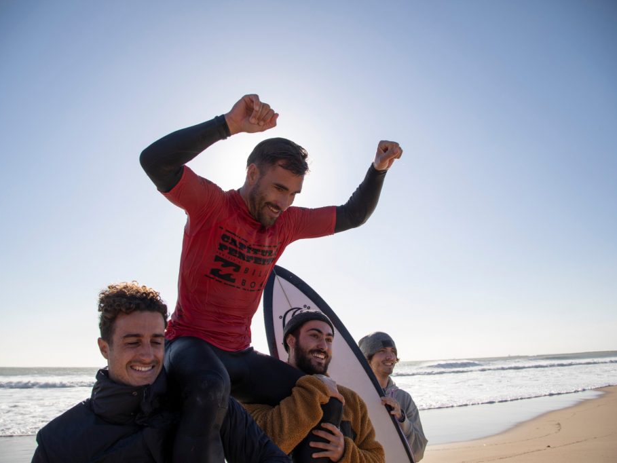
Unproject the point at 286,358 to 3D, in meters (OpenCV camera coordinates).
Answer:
(-0.21, 1.21, 4.32)

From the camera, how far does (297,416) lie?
7.79 feet

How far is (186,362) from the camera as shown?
2092mm

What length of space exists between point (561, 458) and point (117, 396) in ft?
21.5

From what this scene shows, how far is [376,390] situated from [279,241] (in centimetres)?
231

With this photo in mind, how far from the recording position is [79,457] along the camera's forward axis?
71.7 inches

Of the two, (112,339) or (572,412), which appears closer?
(112,339)

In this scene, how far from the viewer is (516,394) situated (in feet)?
45.1

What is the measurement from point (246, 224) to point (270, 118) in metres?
0.69

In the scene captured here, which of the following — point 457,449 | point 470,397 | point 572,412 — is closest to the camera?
point 457,449

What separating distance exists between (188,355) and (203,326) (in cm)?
29

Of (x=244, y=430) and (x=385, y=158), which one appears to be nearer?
(x=244, y=430)

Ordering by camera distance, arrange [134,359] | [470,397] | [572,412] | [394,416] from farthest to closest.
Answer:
[470,397], [572,412], [394,416], [134,359]

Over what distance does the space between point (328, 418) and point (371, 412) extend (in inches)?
76.7

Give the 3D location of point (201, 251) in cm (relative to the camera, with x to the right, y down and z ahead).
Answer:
(-59, 11, 246)

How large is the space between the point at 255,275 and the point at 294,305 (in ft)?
7.43

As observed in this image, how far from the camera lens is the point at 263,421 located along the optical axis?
8.11 feet

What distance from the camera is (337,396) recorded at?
2.54 meters

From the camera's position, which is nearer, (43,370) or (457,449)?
(457,449)

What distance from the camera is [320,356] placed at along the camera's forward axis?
311cm

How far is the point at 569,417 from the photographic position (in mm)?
9782

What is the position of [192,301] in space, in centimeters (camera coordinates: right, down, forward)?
(-64, 38, 247)

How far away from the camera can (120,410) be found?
1.94 metres
